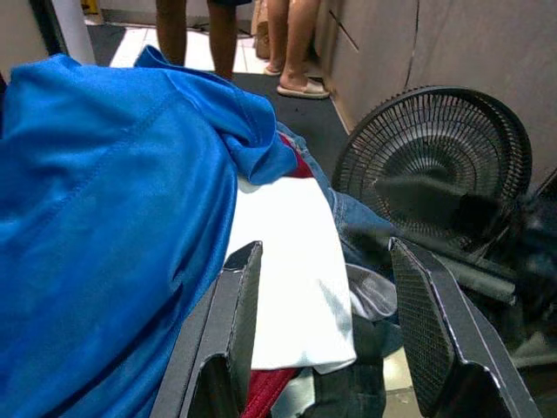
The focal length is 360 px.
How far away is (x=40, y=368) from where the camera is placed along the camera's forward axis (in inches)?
5.50

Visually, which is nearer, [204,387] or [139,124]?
[204,387]

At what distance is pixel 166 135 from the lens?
0.575 ft

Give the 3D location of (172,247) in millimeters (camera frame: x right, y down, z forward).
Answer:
(-47, 17, 156)

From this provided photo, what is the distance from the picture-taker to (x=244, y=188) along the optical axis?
219 mm

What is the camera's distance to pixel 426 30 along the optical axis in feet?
3.061

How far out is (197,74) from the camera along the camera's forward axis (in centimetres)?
25.4

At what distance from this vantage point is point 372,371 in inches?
9.90

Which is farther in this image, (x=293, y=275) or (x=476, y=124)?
(x=476, y=124)

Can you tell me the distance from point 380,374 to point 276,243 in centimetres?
13.4

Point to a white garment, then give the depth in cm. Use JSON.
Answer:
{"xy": [291, 269], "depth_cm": 20.7}

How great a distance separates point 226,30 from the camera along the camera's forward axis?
47.12 inches

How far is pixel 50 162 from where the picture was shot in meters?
0.175

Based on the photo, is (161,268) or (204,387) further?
(161,268)

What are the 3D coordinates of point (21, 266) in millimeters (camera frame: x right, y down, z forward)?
(-114, 25, 157)

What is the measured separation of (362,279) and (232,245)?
0.139 metres

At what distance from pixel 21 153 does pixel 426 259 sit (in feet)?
0.658

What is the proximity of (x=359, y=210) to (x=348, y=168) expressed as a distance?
28.5cm
